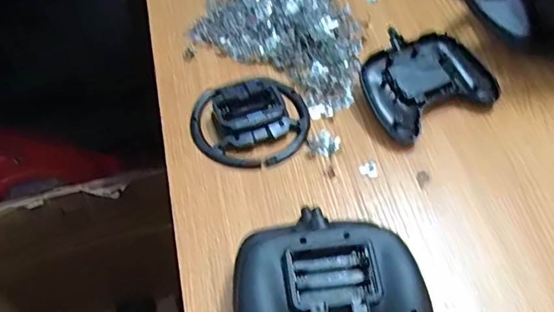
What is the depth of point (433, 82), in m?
0.451
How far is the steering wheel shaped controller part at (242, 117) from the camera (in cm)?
43.5
